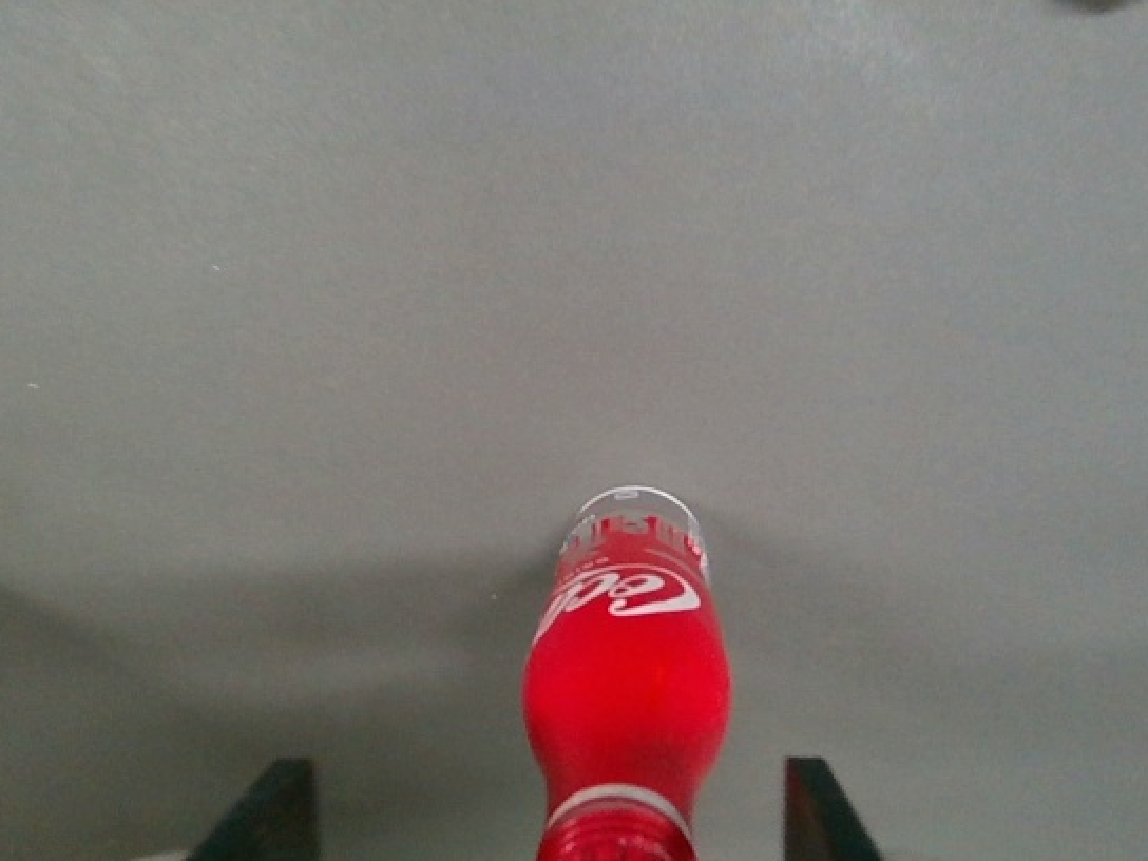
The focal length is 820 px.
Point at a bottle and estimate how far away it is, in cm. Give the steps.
Position in the image: (627, 691)
Endpoints: (530, 742), (720, 742)
Apparent size = 720 − 530 = 190 px
Actual size ≈ 3.8 cm
Distance from the camera = focal length × actual size ÷ apparent size = 820 × 3.8 ÷ 190 = 16.4 cm
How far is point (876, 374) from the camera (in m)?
0.287
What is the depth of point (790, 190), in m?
0.272
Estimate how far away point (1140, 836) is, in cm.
33.0
